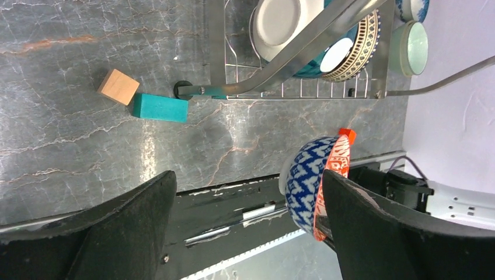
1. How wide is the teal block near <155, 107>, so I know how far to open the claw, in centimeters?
2.4 centimeters
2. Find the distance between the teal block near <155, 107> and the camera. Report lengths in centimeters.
25.5 centimeters
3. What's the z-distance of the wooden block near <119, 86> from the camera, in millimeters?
230 millimeters
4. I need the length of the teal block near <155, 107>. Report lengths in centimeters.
5.4 centimeters
